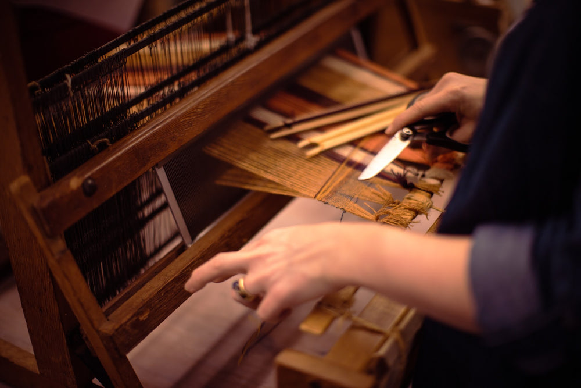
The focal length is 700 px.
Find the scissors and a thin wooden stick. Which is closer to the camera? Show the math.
Scissors: at (416, 132), depth ≈ 77.9 cm
Thin wooden stick: at (341, 113), depth ≈ 93.2 cm
Comparison: 77.9 < 93.2
Answer: scissors
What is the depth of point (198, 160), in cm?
85.1
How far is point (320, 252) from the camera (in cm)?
56.6
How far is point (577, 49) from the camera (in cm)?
52.7
